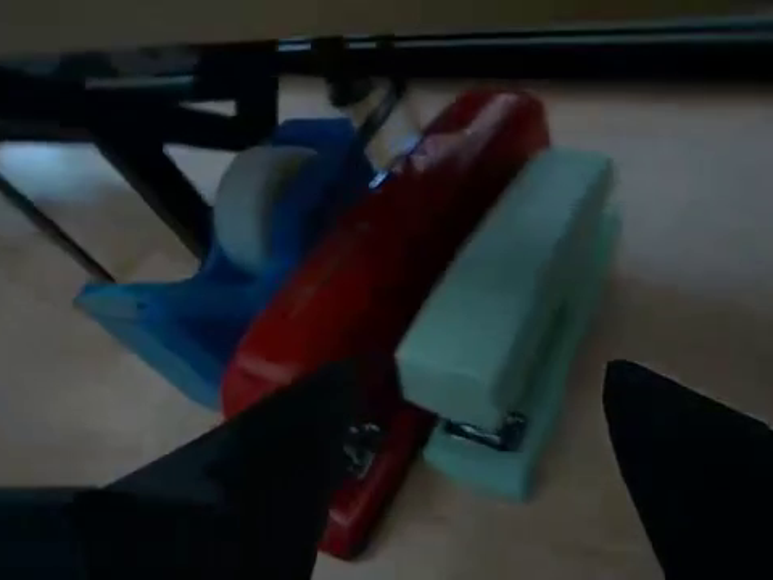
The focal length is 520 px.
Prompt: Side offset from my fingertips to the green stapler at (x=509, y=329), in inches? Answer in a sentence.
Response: Laterally, the green stapler at (x=509, y=329) lies away from the gripper tips by 0.4 in right.

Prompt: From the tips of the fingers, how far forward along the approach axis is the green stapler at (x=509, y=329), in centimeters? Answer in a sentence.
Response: The forward distance from the fingertips along the approach axis to the green stapler at (x=509, y=329) is 1.9 cm.

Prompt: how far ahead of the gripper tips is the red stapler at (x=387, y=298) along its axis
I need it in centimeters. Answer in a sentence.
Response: Moving straight along its axis, the tool tip reaches the level of the red stapler at (x=387, y=298) after 4.3 cm.

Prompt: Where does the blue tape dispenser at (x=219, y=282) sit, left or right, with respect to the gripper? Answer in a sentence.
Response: Measured against the claw, the blue tape dispenser at (x=219, y=282) lies left.

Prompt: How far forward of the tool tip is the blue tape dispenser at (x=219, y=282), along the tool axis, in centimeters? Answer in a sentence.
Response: The blue tape dispenser at (x=219, y=282) lies ahead of the gripper tips, along the gripper axis, by 7.7 cm.

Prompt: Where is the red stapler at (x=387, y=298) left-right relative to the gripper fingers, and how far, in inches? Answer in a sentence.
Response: The lateral move that lines the hand up with the red stapler at (x=387, y=298) is 0.8 in left.

